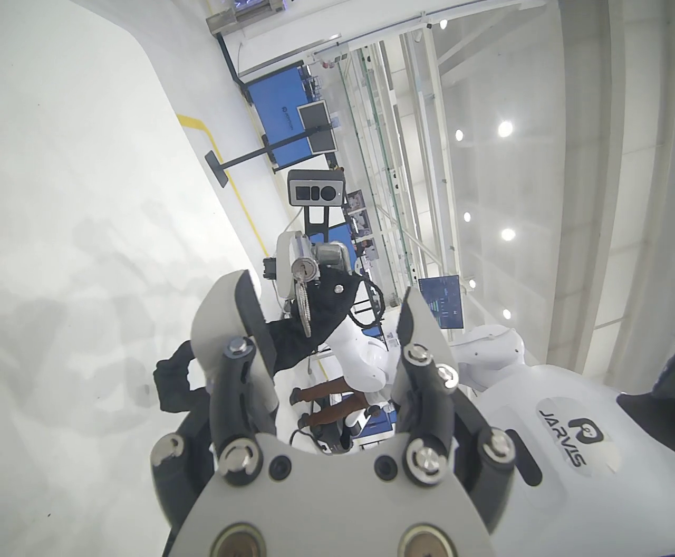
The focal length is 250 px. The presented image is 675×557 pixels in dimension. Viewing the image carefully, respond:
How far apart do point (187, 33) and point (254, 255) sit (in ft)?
7.696

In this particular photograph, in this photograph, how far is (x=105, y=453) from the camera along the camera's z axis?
0.212 meters

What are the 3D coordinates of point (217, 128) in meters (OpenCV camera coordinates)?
(-1.160, -1.620, 2.487)

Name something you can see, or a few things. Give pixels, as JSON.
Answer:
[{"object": "key", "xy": [304, 303]}]

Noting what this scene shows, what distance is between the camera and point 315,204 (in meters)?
0.291

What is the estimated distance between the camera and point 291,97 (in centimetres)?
340.8

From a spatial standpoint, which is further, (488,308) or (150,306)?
(488,308)

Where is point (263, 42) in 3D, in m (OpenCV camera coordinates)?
(-0.874, -3.171, 3.061)

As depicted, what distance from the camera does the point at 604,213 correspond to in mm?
2697

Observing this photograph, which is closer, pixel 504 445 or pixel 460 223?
pixel 504 445

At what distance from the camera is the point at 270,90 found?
337.5 centimetres

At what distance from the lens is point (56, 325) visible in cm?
20.7

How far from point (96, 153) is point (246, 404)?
0.404 meters

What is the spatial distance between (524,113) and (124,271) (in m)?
4.551

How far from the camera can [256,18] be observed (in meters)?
2.900

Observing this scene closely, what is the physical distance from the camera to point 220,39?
2.988 metres

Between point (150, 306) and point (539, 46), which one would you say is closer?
point (150, 306)

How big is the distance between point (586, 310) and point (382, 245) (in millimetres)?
3625
